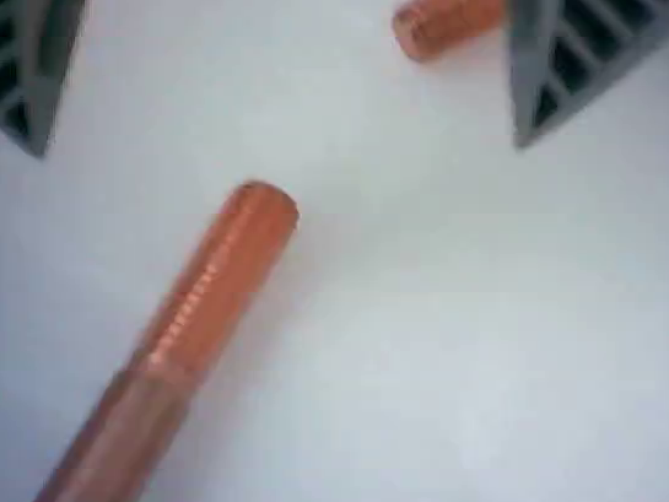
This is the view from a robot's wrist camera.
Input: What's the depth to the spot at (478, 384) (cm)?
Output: 17.4 centimeters
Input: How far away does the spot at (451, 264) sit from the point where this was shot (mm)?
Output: 158 millimeters
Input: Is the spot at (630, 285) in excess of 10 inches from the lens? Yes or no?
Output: No
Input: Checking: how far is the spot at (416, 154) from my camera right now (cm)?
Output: 14.5 centimeters
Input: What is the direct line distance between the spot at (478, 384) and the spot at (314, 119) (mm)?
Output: 94 millimeters
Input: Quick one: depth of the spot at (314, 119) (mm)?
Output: 141 millimeters
